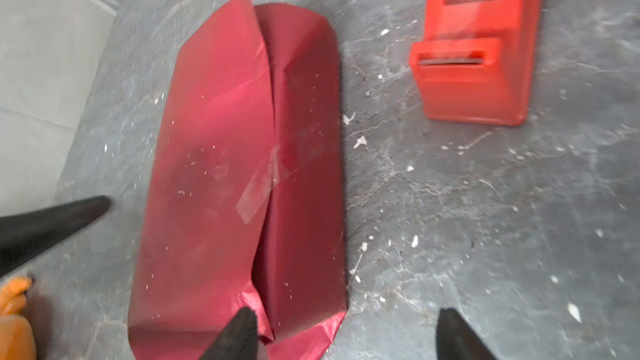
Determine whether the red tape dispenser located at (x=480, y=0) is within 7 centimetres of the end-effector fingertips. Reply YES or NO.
NO

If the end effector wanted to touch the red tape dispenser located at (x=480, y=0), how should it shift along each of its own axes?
7.2 centimetres to the right; 7.3 centimetres up; 12.0 centimetres forward

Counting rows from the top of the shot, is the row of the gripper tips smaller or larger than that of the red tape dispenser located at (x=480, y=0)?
larger

